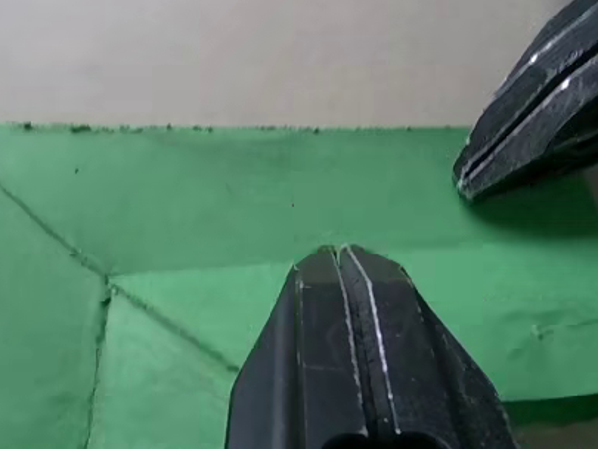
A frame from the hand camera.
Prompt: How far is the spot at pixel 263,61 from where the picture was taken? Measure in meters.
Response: 0.157 m

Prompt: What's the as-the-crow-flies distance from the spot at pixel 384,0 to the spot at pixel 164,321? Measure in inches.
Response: 5.0 in

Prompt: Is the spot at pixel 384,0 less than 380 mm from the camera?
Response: yes

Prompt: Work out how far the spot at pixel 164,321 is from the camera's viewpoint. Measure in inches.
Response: 3.9 in

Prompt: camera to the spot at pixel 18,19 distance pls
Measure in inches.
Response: 6.2 in

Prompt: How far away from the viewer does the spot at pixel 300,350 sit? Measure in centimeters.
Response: 6.5 cm

